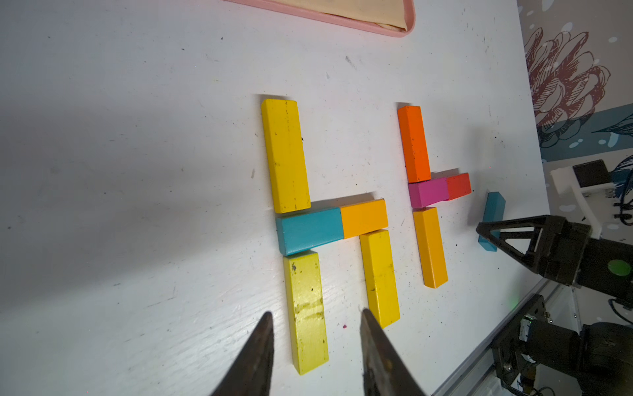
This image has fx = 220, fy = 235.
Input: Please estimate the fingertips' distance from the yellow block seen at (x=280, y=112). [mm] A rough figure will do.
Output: around 152 mm
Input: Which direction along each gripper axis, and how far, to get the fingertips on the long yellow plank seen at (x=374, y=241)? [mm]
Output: 62 mm to the right, 57 mm down, 122 mm forward
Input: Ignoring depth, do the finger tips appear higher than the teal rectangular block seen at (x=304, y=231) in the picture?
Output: no
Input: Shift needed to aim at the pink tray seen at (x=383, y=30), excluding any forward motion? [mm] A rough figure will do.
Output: 83 mm to the right, 132 mm up
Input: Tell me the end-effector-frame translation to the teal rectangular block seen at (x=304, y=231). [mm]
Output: 9 mm to the left, 25 mm down, 94 mm forward
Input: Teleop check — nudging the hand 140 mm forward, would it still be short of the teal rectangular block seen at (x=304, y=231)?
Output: no
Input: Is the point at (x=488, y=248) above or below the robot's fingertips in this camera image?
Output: above
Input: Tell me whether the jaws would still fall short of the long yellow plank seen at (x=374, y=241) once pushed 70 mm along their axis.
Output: yes
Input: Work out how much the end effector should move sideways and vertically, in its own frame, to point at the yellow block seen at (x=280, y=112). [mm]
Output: 29 mm to the left, 61 mm up
